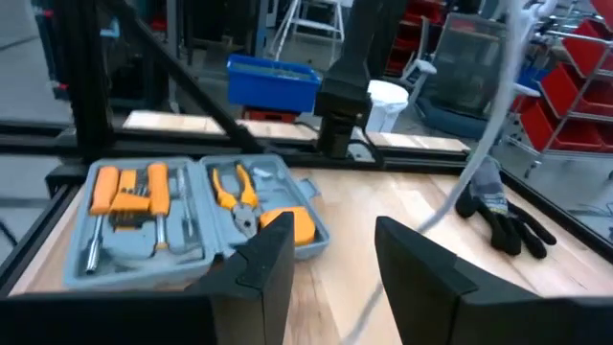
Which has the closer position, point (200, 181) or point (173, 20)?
point (200, 181)

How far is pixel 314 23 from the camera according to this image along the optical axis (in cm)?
440.3

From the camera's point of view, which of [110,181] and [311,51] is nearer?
[110,181]

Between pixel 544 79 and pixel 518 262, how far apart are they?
2969 millimetres

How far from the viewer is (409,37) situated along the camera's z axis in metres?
4.031

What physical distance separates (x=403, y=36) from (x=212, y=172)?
4.267m

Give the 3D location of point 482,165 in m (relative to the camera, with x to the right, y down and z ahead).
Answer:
(0.315, -0.016, 0.557)

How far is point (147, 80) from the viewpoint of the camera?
2066 mm

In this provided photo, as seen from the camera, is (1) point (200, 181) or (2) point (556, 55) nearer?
(1) point (200, 181)

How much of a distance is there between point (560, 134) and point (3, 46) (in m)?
4.898

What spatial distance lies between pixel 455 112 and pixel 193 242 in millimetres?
2014

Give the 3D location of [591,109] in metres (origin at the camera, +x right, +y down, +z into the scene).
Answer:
(2.224, -0.504, 2.406)

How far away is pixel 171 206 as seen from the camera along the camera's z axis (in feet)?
1.157

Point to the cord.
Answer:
(501, 112)

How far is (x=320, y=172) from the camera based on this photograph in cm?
51.8

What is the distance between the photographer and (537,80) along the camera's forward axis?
2.755 m

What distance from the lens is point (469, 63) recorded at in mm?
2121

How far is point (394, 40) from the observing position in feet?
12.975
